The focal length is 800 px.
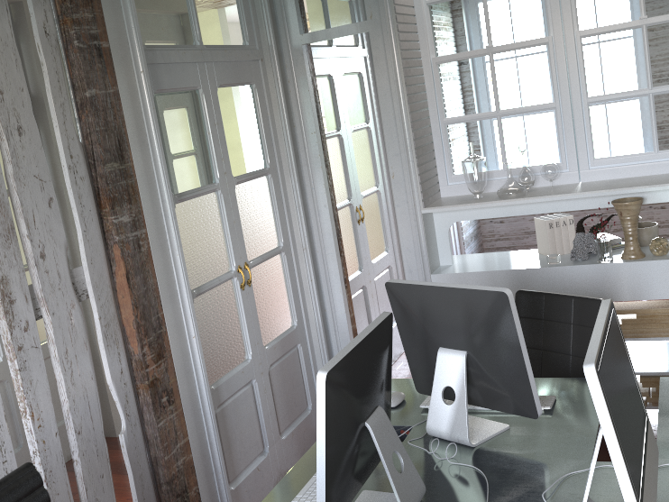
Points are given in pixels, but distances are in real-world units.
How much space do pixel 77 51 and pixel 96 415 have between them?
1274 mm

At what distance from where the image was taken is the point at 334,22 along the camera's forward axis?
4096 mm

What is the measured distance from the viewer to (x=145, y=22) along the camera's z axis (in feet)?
10.6

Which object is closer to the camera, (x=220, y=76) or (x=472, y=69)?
(x=220, y=76)

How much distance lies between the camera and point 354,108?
5251 mm

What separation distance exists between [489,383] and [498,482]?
0.33m

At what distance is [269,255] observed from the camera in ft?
13.1

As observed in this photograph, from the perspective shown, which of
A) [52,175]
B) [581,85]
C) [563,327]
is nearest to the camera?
[563,327]

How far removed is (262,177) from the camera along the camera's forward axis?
13.2ft

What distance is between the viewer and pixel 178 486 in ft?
10.2

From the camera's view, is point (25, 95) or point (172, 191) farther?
point (172, 191)

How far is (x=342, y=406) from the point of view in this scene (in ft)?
6.19

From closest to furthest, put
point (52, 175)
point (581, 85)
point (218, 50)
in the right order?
point (218, 50), point (581, 85), point (52, 175)

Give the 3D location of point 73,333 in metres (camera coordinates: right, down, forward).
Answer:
(-0.89, 0.28, 2.70)

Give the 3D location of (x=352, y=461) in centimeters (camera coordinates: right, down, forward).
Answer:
(4, 52, 197)

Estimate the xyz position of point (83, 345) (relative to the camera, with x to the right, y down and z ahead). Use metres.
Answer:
(-0.87, 0.33, 2.74)

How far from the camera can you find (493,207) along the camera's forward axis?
13.6ft

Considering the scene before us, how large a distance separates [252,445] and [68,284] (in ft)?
4.66

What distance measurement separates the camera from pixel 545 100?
13.4ft

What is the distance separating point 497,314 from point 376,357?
42 cm

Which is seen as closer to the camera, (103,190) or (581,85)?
(103,190)

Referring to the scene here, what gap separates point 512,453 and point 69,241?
3269mm

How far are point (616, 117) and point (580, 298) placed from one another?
4.20ft
